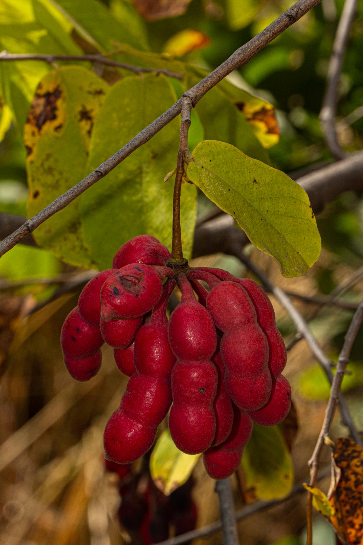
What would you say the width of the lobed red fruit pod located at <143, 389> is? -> It's about 0.010 meters across.
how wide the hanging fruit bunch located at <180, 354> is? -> I'd say 0.052 meters.
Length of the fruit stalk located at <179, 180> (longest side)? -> Roughly 0.037 meters.
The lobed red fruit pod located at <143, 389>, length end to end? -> Probably 0.042 meters.
